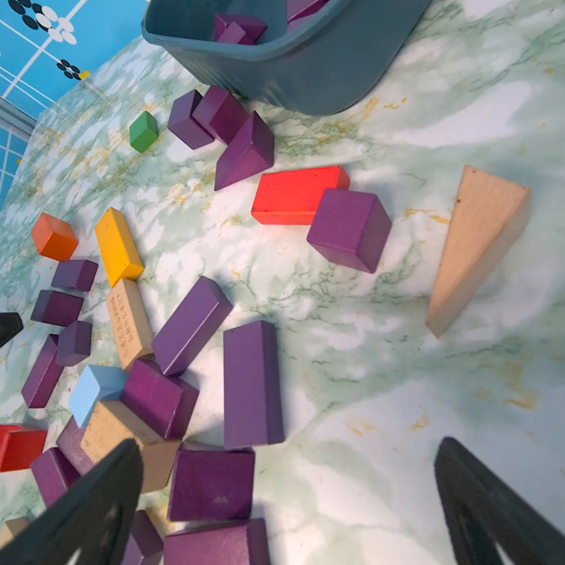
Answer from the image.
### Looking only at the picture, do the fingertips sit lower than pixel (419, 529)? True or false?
False

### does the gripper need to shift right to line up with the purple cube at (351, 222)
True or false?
True

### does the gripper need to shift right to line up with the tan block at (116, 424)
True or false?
False

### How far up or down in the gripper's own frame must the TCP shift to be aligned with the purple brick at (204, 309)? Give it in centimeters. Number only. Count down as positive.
2.1

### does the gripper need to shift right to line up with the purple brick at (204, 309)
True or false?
False

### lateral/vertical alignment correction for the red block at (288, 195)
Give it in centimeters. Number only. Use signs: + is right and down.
(0.4, -4.3)

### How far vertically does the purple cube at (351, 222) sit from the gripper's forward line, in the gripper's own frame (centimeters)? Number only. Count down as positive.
-4.2

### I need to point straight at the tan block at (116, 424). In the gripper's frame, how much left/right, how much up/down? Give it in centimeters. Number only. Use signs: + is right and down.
(-10.1, 7.3)

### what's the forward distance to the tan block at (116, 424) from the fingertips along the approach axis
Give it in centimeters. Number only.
7.1

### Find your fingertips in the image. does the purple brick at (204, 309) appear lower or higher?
Higher

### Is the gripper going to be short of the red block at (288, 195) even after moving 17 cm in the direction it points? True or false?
False

